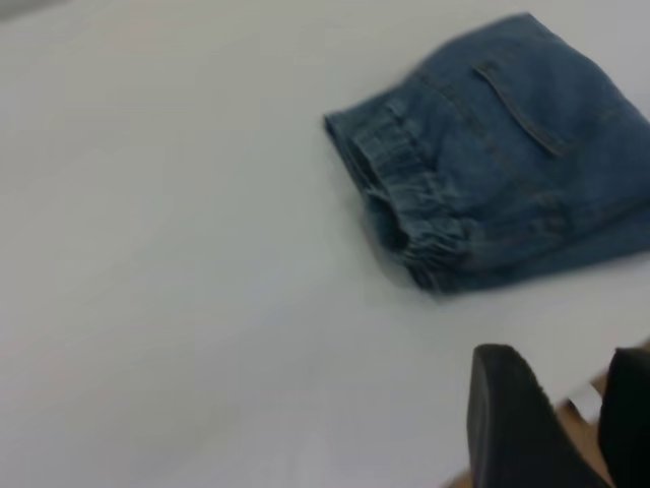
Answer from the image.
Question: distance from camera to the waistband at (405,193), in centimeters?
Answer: 48.7

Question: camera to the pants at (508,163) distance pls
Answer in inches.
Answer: 20.1

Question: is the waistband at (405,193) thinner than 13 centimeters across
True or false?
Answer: true

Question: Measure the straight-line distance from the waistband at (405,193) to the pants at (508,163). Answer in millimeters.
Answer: 93

